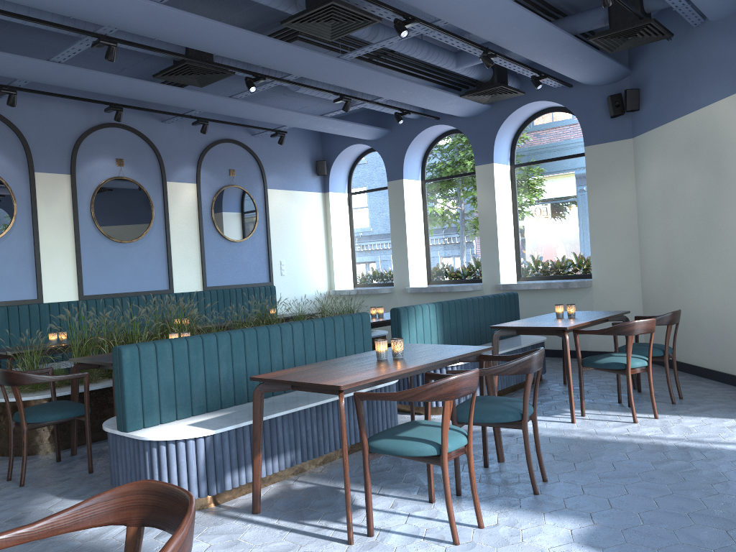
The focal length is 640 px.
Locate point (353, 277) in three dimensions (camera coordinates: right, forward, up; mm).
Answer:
(-249, 11333, -19)

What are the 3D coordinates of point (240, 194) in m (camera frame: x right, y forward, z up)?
(-1.93, 9.65, 1.24)

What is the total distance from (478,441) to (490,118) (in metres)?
5.48

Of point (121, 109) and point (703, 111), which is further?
point (121, 109)

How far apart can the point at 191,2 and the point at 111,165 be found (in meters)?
2.95

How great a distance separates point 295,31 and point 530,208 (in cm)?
423

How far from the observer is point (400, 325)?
18.5ft

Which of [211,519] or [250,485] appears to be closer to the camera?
[211,519]

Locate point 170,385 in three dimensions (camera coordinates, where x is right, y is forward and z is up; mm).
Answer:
(-1202, 3885, -668)

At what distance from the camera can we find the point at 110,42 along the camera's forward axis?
552 cm

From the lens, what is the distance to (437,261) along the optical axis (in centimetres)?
1017

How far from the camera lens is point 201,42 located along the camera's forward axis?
5.58 metres

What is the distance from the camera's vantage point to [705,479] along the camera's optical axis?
3.61m

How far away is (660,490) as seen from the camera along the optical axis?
3.48m

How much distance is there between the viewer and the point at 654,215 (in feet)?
23.8

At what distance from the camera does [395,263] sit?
1009 cm

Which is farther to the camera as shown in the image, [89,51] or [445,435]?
[89,51]

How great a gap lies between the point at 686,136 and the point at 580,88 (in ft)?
6.11

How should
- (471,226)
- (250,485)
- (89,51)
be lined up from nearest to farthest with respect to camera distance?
(250,485) → (89,51) → (471,226)

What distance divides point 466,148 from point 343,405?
731cm

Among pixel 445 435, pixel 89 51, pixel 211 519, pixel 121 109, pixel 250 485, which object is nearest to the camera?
pixel 445 435

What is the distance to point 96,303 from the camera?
7.84 metres

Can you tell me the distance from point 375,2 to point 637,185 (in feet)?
13.6
